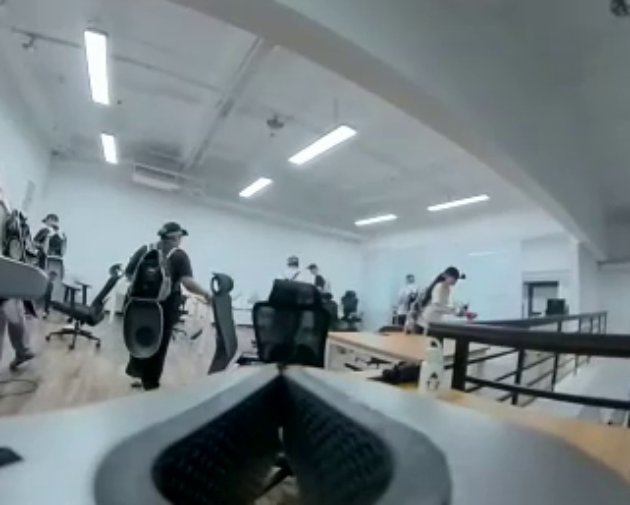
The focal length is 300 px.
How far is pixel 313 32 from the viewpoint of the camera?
1.038 metres

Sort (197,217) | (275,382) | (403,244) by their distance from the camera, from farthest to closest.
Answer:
1. (403,244)
2. (197,217)
3. (275,382)

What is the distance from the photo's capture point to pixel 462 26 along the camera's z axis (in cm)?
177.5

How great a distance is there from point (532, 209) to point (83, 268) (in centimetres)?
800.1

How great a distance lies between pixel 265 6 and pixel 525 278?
565.8cm

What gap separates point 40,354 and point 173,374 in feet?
4.628

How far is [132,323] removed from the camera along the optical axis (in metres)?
2.131

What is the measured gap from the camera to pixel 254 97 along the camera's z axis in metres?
3.440

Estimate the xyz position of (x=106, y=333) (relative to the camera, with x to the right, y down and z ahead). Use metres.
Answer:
(-3.042, 1.273, 3.727)

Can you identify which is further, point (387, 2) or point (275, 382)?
point (387, 2)

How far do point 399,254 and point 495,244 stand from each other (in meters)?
1.846

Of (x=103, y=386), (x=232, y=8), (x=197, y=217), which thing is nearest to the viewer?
(x=232, y=8)

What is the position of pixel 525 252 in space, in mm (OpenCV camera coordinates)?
(3814, 78, 4807)

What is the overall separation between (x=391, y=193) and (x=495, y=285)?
8.467 ft

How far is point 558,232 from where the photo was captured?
4533 mm

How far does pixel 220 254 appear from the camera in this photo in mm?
5196

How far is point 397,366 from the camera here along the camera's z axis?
4.004ft

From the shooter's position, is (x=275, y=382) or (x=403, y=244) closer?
(x=275, y=382)

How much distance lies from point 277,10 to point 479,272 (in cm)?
542.2

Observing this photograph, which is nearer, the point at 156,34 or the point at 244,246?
the point at 156,34

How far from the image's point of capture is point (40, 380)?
1740 millimetres

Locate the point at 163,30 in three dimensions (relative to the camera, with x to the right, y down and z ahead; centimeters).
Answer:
(-144.3, -212.5, 213.4)

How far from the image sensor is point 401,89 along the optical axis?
4.442 feet
